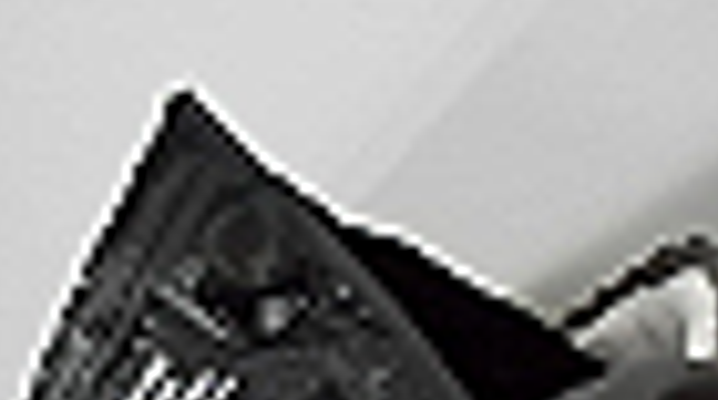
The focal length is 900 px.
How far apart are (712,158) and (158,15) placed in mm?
258

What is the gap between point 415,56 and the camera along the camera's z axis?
384 mm

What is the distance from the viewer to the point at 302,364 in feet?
0.655

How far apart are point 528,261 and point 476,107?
82mm

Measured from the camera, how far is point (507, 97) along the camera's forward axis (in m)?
0.375

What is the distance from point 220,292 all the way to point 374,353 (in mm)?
45

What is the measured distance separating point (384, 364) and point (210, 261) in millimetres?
50

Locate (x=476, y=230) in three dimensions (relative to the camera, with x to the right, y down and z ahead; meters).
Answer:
(0.056, 0.014, 0.423)

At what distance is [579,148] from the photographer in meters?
0.374

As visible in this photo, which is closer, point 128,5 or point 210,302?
point 210,302

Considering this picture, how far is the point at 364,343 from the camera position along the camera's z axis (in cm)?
18.4

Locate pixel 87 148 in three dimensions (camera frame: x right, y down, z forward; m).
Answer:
(-0.151, -0.029, 0.500)

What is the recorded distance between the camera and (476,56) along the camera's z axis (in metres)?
0.371

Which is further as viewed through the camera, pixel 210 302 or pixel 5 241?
pixel 5 241

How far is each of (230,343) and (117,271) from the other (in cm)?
4.2

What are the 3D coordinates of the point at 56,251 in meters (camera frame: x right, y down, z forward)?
(-0.188, 0.032, 0.561)

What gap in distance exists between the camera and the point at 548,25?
0.350 m

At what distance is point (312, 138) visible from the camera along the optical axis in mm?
432

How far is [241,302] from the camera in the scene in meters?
0.207

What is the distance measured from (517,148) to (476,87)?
0.108ft
